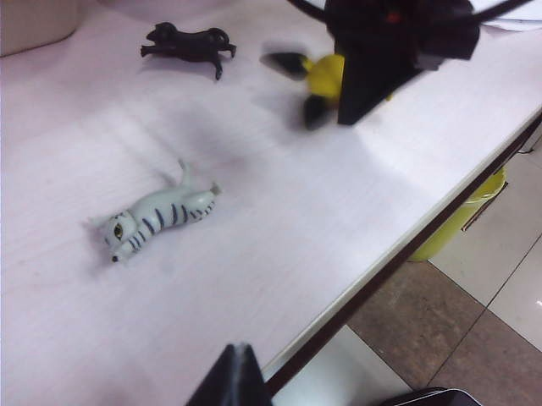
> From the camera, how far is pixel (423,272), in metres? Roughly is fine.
0.98
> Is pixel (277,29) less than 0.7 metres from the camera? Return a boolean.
True
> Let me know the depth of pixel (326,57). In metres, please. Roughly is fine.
0.23
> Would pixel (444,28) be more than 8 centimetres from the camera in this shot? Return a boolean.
True
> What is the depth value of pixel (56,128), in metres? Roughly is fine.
0.22
